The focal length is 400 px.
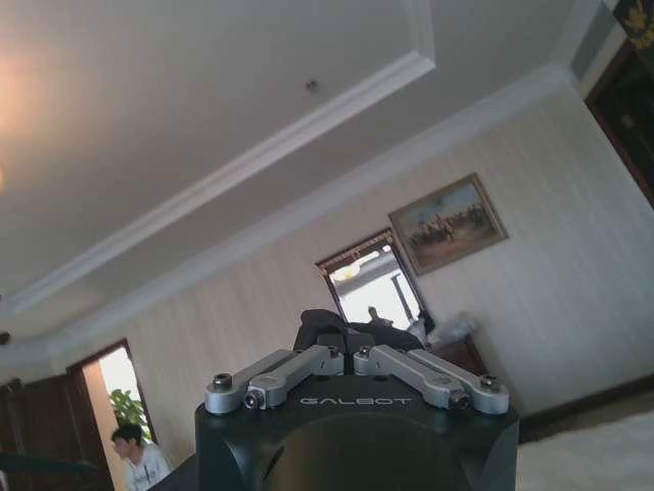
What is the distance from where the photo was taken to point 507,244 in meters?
3.225

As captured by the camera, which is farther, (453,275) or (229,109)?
(453,275)

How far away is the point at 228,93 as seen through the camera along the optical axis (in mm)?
2184

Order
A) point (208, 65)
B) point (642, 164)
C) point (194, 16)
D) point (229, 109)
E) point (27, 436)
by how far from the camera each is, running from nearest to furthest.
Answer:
1. point (194, 16)
2. point (208, 65)
3. point (229, 109)
4. point (642, 164)
5. point (27, 436)

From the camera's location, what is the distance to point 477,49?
8.410ft

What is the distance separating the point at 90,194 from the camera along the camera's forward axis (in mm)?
2546

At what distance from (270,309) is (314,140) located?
5.762 feet

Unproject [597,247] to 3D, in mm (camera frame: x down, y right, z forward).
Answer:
(-17, 2101, 3017)

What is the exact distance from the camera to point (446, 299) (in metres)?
3.339

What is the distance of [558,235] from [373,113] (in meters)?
1.747

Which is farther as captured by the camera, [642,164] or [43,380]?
[43,380]

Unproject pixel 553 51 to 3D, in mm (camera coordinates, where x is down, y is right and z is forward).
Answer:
(-1509, 1769, 3018)

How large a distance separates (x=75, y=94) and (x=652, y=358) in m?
3.924

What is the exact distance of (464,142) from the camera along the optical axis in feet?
11.149

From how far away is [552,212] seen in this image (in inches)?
123.48

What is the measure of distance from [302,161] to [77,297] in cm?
257.7

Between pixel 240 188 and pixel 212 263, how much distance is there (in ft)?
4.340

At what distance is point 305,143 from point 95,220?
1599 mm

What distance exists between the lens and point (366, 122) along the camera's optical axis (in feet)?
9.416

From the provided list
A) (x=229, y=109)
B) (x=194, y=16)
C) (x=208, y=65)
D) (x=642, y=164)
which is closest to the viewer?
(x=194, y=16)

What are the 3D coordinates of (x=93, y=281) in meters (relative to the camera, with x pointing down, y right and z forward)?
(0.294, -2.060, 3.592)

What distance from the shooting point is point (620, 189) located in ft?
9.828

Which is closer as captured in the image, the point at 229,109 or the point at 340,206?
the point at 229,109
